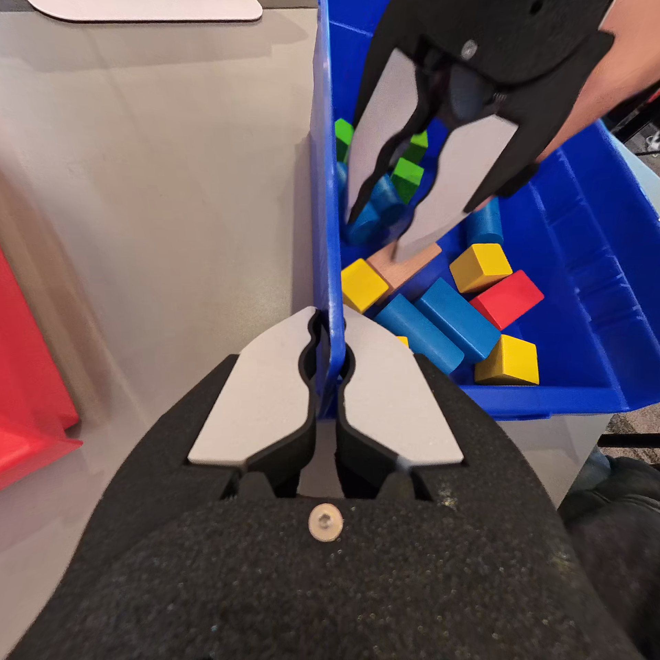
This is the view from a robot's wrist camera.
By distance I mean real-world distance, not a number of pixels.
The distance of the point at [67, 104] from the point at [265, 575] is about 13.4 inches.
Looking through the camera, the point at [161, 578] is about 1.7 inches away.
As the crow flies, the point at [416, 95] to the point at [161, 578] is 7.7 inches.
